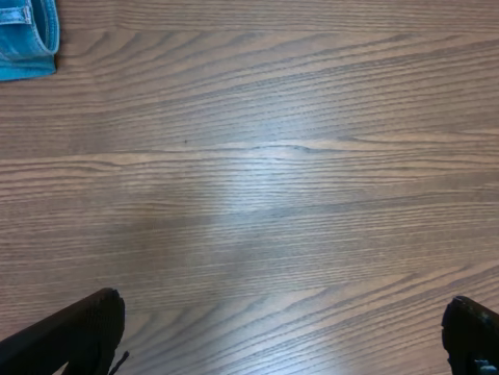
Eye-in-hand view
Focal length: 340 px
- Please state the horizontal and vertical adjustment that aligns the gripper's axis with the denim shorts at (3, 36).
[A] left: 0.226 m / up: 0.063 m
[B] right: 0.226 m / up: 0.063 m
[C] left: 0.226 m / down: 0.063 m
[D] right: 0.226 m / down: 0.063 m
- [A]
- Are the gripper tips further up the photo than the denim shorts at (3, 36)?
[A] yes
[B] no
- [B]
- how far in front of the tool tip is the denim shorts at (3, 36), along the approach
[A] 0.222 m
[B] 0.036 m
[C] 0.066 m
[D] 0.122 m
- [A]
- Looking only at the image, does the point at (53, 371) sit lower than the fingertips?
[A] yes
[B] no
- [A]
